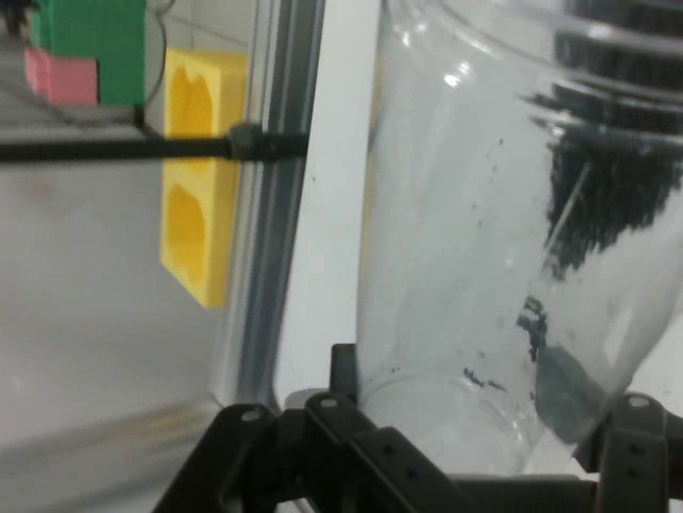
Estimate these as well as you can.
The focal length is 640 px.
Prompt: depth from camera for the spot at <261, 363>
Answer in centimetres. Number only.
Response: 83.2

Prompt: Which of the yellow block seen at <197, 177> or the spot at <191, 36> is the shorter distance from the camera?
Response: yellow block seen at <197, 177>

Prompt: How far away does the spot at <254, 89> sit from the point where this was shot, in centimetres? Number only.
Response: 70.8

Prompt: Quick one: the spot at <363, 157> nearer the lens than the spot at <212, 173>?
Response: Yes

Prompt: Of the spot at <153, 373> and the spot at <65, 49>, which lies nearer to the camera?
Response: spot at <153, 373>

